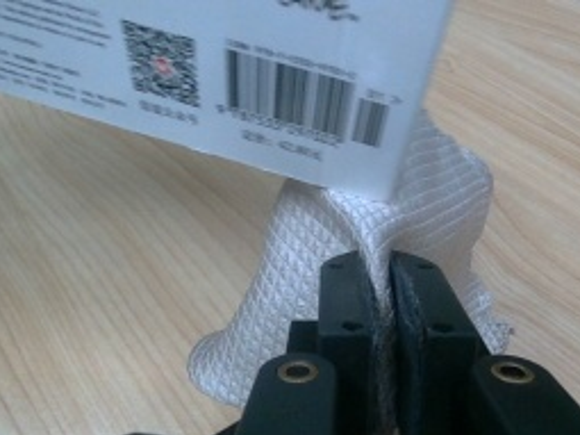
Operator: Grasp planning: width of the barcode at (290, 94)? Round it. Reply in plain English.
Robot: Something like 0.01 meters.
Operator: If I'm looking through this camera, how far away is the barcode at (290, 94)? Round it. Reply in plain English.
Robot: It's 0.09 meters away.
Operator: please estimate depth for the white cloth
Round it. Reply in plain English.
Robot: It's about 0.11 meters away.
